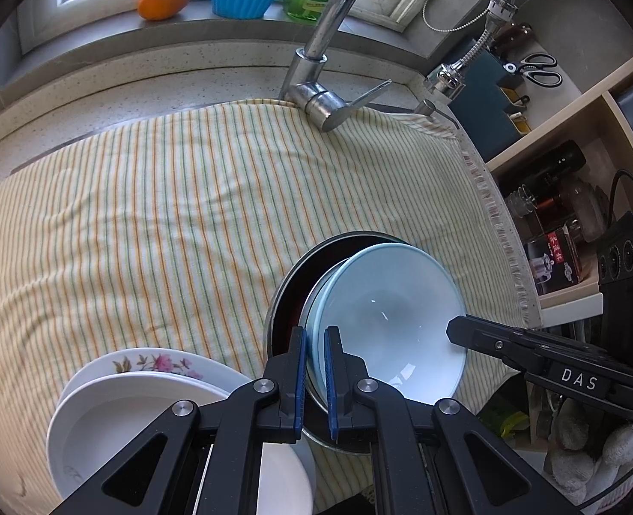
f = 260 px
Let me know whether the point at [327, 375] is farther from the camera than 7 centimeters. Answer yes or no.
Yes
What's the depth of the point at [296, 185] in this frame? No need to be exact. Reply in plain English.
The camera is 24 centimeters from the point at [296, 185].
how far the light blue bowl @ [388, 315] from the floral plate @ [162, 362]
No need to be exact. Reply in plain English.
I'd say 15 centimeters.
distance camera the striped cloth @ [148, 217]
No need to be exact. Reply in plain English.
Its depth is about 18 centimeters.
The point at [257, 83] or the light blue bowl @ [388, 315]: which one is nearer the camera? Reply in plain English.
That would be the light blue bowl @ [388, 315].
Tell me the distance between the camera and the floral plate @ [162, 362]. No need to be exact. Reply in plain English.
Depth: 14 centimeters.
Tell me if the chrome faucet @ [315, 96] is nearer to the camera than 10 centimeters. Answer yes or no.
No
Is the point at [268, 209] more in the foreground than the point at [495, 128]? Answer yes or no.
Yes
